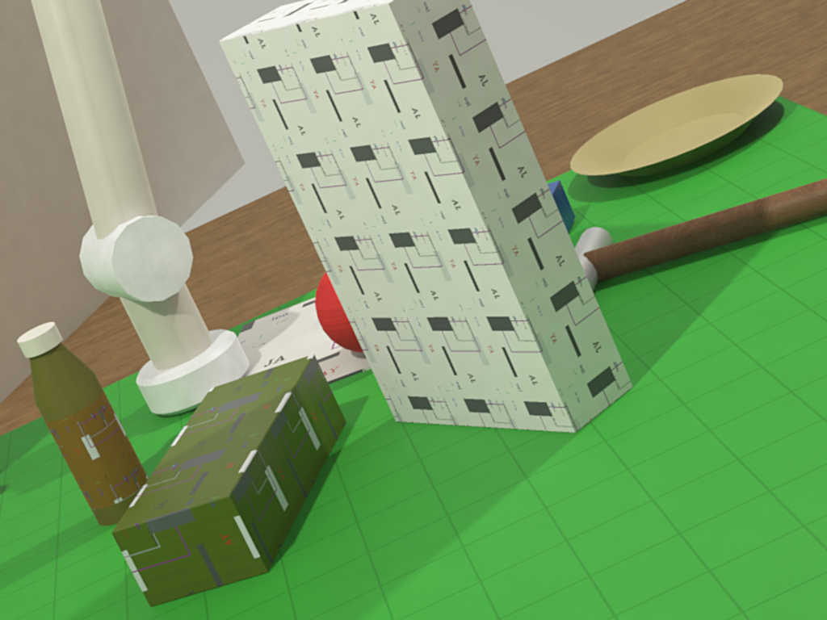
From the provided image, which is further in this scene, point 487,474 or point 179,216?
point 179,216

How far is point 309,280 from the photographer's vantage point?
5.030 m

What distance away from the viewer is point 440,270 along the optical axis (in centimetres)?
126.7

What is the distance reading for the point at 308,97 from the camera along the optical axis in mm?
1276

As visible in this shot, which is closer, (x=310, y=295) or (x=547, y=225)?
(x=547, y=225)

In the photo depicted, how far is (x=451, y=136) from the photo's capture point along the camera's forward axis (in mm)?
1192

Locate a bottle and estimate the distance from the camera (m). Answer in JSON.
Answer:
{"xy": [83, 425], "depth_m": 1.430}

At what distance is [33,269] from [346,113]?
4.355 m

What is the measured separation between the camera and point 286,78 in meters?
1.283

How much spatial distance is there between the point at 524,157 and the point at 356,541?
0.264 meters

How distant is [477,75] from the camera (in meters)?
1.205

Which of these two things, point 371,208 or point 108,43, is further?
point 108,43

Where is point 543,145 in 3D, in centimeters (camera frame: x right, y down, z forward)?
(35.3, -44.4, 529.6)

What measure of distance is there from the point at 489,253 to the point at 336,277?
0.177 meters

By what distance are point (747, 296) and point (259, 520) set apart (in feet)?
1.208

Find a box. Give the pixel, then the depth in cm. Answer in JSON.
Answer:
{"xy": [231, 483], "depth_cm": 125.2}

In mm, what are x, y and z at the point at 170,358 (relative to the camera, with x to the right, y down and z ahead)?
(-202, 41, 1630)

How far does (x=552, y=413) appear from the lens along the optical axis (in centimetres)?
125.8

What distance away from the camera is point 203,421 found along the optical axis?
139.2 centimetres
